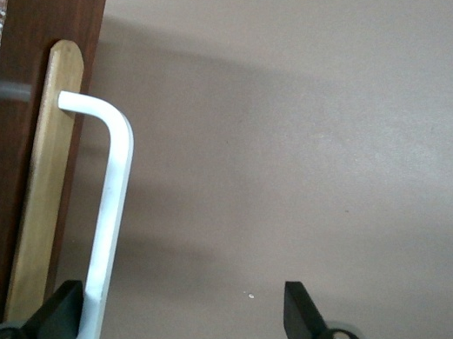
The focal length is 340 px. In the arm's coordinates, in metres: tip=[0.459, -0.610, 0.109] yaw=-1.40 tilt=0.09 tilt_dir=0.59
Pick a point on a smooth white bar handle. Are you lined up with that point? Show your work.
Smooth white bar handle: at (70, 102)
Where the gripper would land: (199, 244)
Gap right in the image ~ -0.041 m
Gap up in the image ~ 0.091 m
Image right, in the arm's axes = (cos(yaw), sin(yaw)) = (cos(-1.40), sin(-1.40)) = (0.170, -0.985)
Image up, in the arm's axes = (-sin(yaw), cos(yaw)) = (0.985, 0.170)
Move = gap right * image right + gap up * image up = -0.041 * (0.170, -0.985) + 0.091 * (0.985, 0.170) = (0.083, 0.056) m
New position = tip + move = (0.459, -0.610) + (0.083, 0.056) = (0.542, -0.554) m
Length of the move = sqrt(0.083**2 + 0.056**2) = 0.100 m
Lined up (within 0.02 m)? 0.100 >= 0.02, so no
